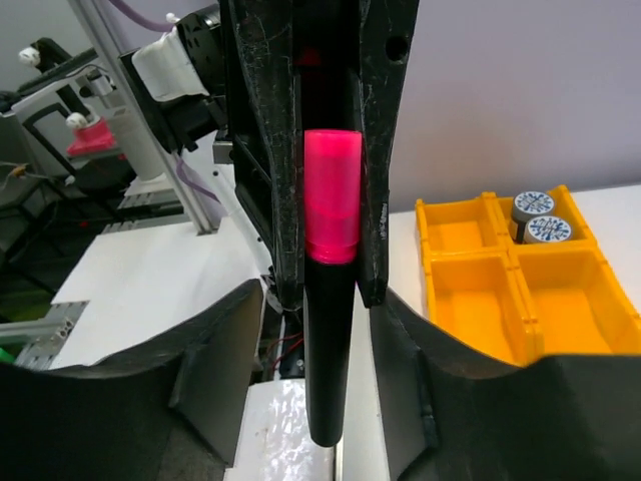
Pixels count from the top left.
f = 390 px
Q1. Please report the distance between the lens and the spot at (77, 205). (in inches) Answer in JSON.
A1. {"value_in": 103.9}

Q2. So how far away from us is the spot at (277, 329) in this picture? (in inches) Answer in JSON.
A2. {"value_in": 25.1}

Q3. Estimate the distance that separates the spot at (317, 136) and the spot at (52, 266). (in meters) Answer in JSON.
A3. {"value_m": 2.689}

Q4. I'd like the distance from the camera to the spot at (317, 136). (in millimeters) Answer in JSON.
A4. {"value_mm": 106}

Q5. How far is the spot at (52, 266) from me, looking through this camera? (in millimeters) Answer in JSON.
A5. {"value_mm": 2257}

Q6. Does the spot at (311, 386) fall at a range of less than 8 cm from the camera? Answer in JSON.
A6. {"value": false}

